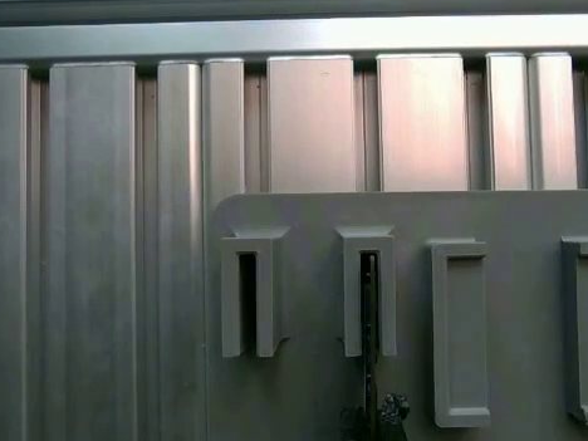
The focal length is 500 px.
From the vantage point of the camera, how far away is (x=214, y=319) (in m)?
0.175

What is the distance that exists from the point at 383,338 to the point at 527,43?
11.7 cm

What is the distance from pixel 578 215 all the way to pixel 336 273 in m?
0.086

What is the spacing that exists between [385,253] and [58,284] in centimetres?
11.6

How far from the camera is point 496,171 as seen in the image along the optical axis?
0.172 meters

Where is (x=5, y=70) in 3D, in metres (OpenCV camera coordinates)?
(-0.103, -0.054, 0.184)

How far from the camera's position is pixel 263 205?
0.563 ft

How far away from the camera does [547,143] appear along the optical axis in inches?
6.73

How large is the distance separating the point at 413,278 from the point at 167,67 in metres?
0.114

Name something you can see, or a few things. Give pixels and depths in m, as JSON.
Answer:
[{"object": "thin ram stick", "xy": [368, 308], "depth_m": 0.147}, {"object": "grey holder plate", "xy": [519, 215], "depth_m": 0.165}, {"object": "ribbed metal table", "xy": [307, 126], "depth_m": 0.176}]

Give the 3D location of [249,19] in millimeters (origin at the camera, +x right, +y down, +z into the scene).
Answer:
(-16, -73, 180)

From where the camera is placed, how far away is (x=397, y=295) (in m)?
0.167

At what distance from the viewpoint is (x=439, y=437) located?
0.546ft

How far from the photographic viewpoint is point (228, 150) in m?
0.178

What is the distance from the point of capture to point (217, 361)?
17.4cm
